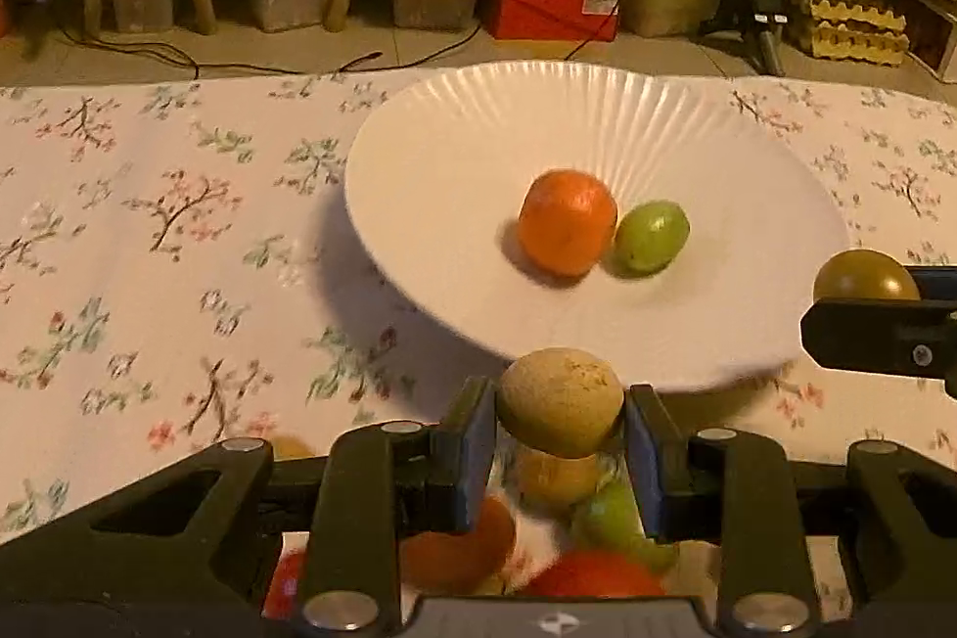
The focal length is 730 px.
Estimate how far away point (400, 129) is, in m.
0.307
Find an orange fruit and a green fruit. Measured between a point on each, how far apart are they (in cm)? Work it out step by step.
Orange fruit: at (568, 220), depth ≈ 28.0 cm
Green fruit: at (651, 235), depth ≈ 29.8 cm
Gap across the image ≈ 3.5 cm
Depth gap = 29.8 - 28.0 = 1.8 cm
Distance = sqrt(gap across the image^2 + depth gap^2) = sqrt(3.5^2 + 1.8^2) = 3.9 cm
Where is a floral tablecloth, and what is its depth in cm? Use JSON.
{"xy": [42, 267], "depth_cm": 25.2}
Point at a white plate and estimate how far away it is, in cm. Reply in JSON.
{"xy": [424, 189], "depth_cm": 29.5}
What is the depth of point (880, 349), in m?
0.157
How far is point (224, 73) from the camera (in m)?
1.028
